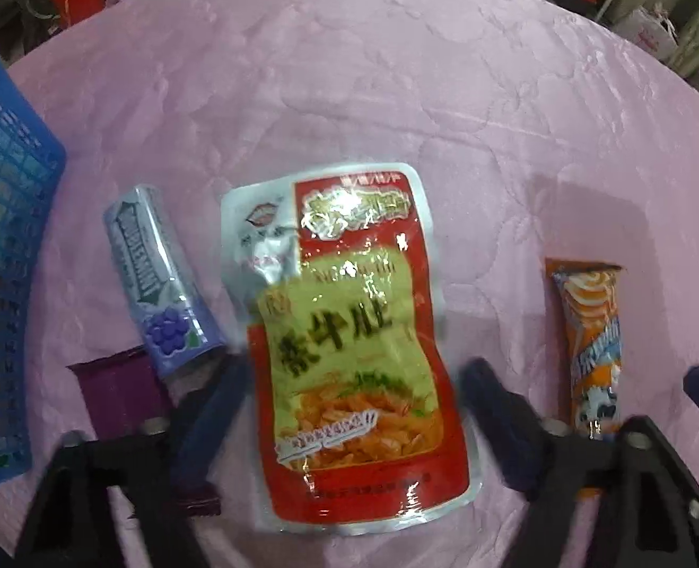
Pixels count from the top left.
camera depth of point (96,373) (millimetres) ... 92
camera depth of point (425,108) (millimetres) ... 115
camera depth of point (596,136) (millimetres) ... 115
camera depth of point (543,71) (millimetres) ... 123
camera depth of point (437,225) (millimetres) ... 105
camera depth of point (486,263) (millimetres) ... 102
